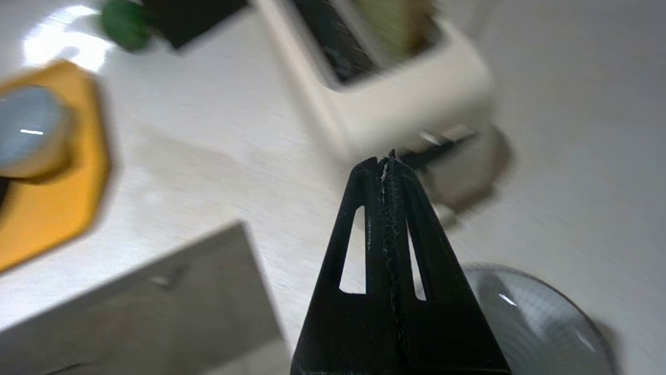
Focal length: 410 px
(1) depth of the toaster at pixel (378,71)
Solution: 279mm, roughly.
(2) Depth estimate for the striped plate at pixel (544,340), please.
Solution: The striped plate at pixel (544,340) sits about 314mm away.
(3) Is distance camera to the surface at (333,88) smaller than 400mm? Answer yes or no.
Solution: yes
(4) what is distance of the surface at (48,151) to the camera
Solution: That's 471mm.
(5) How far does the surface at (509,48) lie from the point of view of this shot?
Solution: 479mm, roughly.
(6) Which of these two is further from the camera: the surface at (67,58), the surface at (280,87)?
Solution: It's the surface at (67,58).
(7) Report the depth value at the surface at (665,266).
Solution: Maybe 336mm.
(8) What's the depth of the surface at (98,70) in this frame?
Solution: 591mm, roughly.
